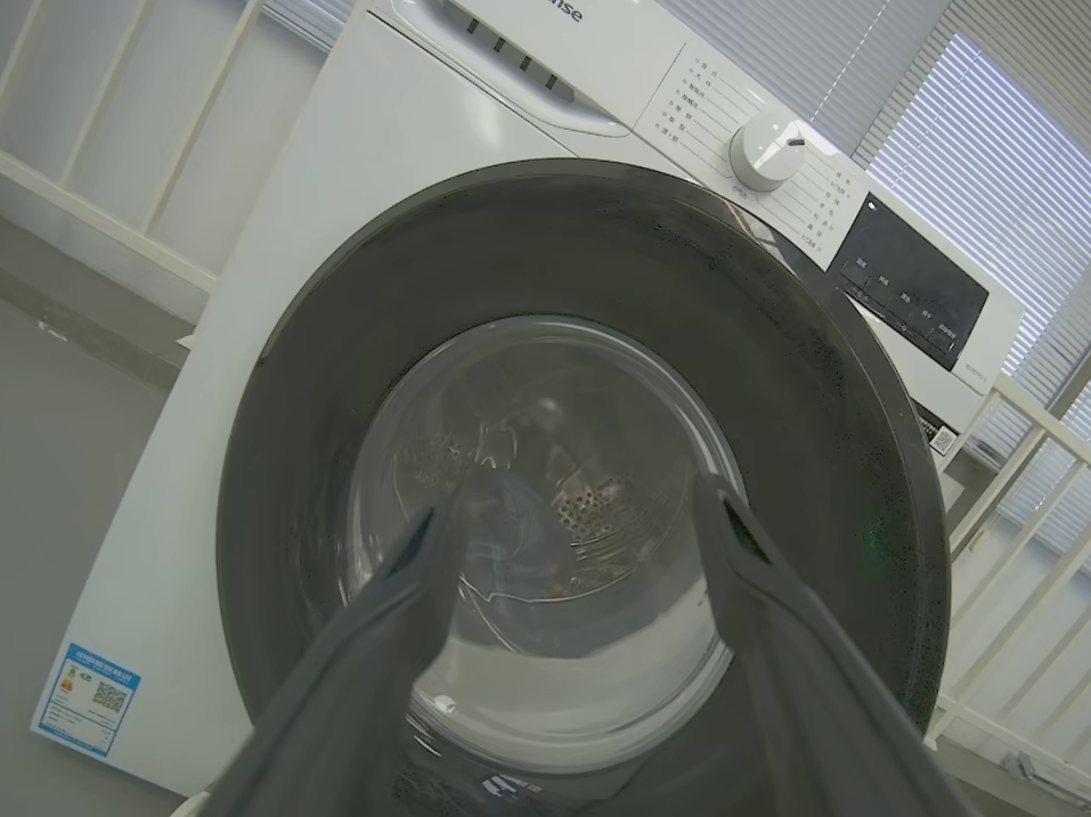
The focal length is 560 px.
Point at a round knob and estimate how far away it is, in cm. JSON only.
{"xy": [766, 146], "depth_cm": 41.5}
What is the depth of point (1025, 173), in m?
1.276
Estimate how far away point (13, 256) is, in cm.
97.8
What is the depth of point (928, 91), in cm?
121.3
